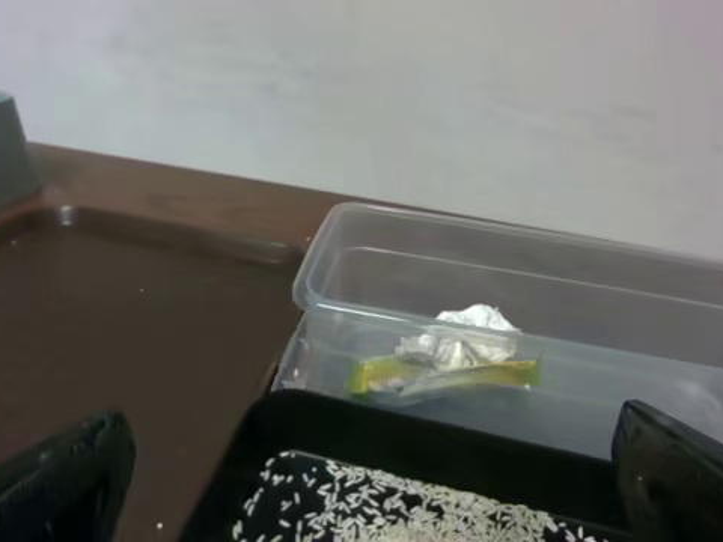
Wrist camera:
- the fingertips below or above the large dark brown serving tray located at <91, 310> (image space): below
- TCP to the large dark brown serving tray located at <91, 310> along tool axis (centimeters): 25.1
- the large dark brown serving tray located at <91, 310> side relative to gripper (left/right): left
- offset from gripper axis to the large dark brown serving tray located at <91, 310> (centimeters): left 20.9, down 11.2
